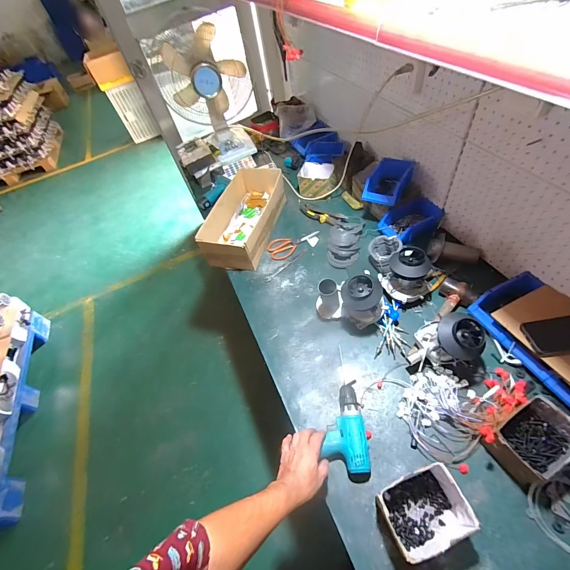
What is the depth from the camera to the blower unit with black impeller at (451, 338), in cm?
72.7
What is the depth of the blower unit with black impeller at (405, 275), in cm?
85.0
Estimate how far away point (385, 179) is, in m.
0.961
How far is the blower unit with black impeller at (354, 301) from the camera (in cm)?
85.6
